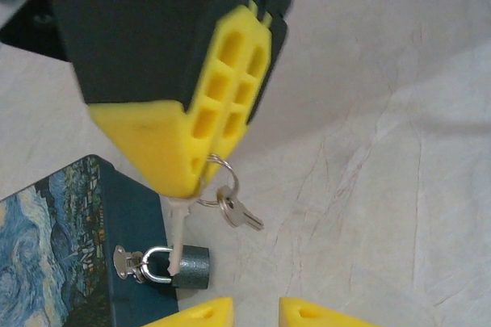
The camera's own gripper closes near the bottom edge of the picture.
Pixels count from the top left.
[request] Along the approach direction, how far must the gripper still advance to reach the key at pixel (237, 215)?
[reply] 3.8 centimetres
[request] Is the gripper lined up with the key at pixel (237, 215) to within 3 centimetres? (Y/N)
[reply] Y
